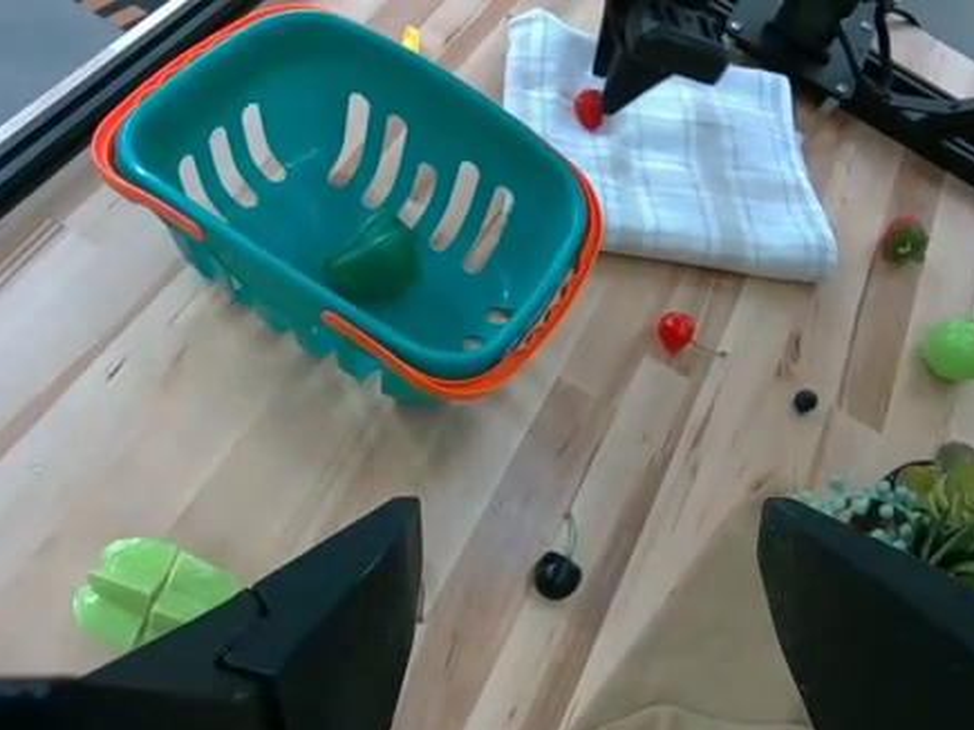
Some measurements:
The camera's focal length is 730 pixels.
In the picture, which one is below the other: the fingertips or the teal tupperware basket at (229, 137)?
The fingertips.

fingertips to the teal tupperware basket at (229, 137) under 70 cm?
Yes.

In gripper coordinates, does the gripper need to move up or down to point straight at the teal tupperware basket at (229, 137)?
Up.

